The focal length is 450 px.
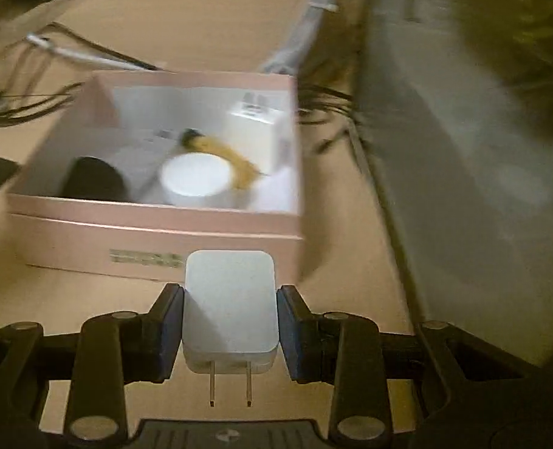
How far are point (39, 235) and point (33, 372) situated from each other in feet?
0.792

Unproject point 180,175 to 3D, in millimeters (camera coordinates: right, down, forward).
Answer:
(-70, -36, 327)

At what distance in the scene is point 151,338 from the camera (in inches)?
3.54

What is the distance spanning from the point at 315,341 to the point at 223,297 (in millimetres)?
39

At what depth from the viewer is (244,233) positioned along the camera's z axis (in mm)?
281

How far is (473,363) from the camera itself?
81 mm

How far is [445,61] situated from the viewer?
0.259 metres

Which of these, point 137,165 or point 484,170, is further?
point 137,165

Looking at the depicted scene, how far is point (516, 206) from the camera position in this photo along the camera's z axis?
0.184 m

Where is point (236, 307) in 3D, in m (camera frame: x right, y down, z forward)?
(-0.011, 0.023, 0.123)

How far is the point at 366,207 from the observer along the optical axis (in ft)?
1.241

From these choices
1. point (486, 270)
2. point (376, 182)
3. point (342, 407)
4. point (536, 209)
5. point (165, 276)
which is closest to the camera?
point (342, 407)

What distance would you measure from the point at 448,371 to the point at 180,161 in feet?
0.964

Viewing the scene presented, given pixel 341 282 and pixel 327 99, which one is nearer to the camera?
pixel 341 282

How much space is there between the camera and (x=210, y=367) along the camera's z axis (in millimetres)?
119

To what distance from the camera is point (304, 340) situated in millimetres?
94

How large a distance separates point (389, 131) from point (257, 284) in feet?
0.819
